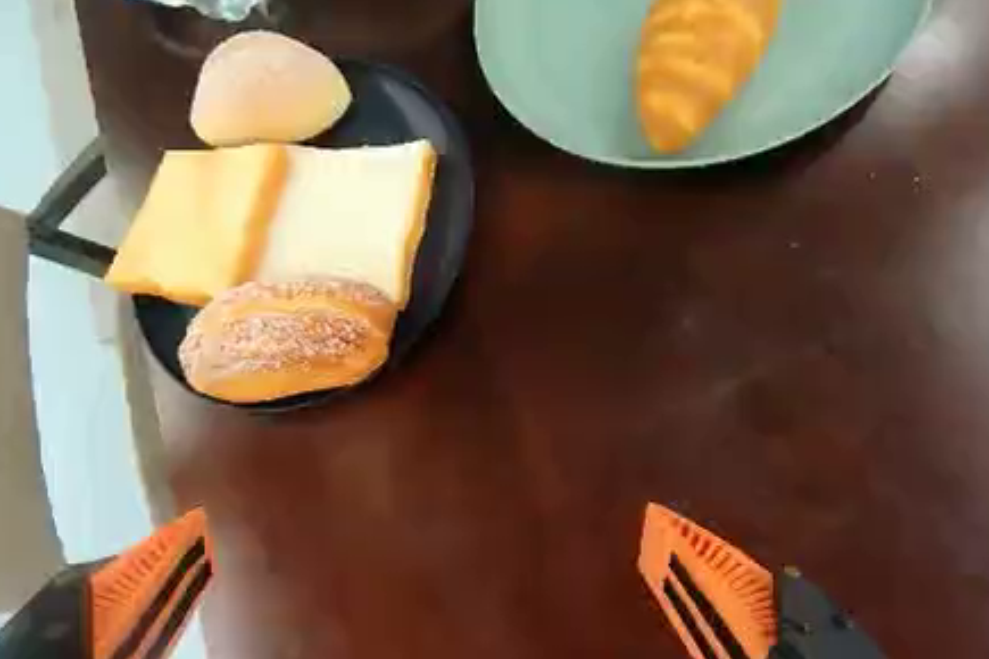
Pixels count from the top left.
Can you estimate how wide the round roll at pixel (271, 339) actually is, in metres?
Somewhere near 0.061 metres.
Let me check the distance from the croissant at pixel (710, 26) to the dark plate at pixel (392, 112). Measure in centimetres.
Just about 19.2 centimetres.
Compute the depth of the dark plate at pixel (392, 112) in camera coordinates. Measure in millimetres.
The camera is 368 millimetres from the dark plate at pixel (392, 112).
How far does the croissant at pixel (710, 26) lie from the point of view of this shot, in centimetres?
28.1 centimetres from the camera.
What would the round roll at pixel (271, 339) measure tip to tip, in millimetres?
It comes to about 124 millimetres.
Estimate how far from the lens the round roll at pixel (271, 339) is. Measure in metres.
0.285 metres.
